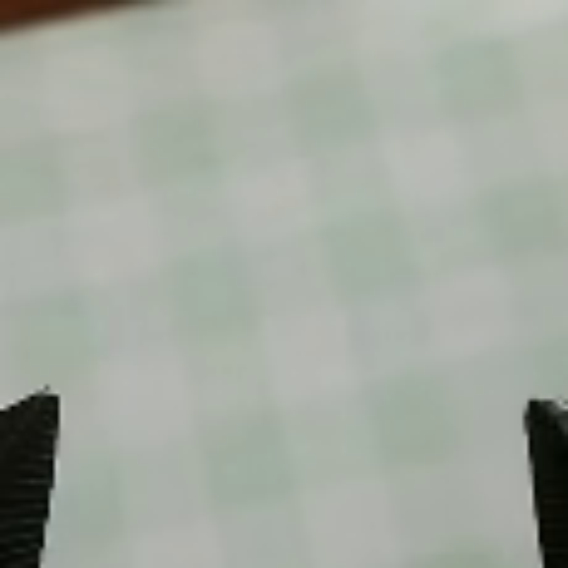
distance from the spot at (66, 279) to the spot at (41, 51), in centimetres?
11.4

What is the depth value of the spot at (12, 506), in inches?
4.3

